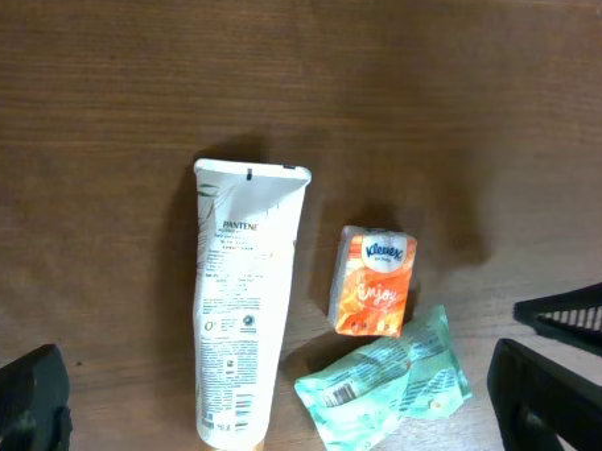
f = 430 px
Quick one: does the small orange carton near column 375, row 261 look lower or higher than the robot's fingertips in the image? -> higher
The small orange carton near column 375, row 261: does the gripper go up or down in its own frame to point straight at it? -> down
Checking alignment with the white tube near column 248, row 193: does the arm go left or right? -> left
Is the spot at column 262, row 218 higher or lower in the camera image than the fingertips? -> higher
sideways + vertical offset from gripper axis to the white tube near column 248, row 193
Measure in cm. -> 1.9cm to the left; 3.4cm down
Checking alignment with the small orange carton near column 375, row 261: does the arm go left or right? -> right
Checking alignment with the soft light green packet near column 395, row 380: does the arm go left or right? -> right
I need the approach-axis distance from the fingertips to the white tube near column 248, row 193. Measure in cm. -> approx. 17.7cm
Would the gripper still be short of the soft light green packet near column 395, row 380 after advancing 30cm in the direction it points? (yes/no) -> no
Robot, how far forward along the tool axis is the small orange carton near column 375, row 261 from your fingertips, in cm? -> approx. 18.2cm
